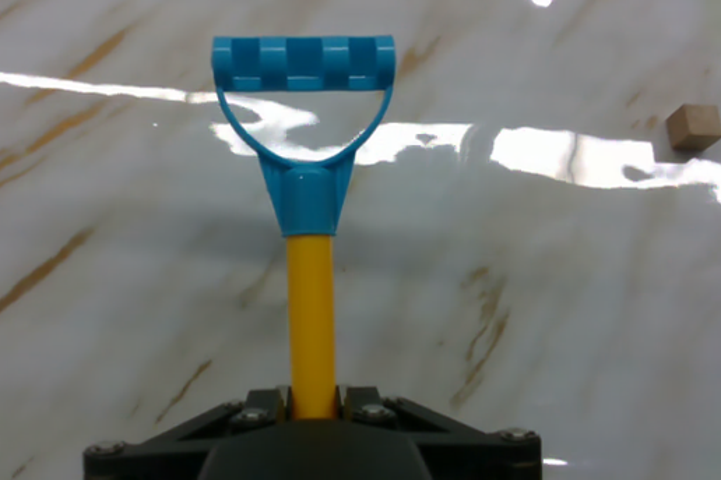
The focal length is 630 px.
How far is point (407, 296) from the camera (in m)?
0.32
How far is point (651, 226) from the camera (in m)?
0.34
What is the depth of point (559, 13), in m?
0.39
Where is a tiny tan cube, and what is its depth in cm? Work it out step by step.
Location: (693, 123)
Edges: (695, 105), (695, 151)
Span in the image = 151 − 105 = 46 px
Real span ≈ 2.6 cm
Distance = focal length × real span ÷ span in the image = 630 × 2.6 ÷ 46 = 35.6 cm
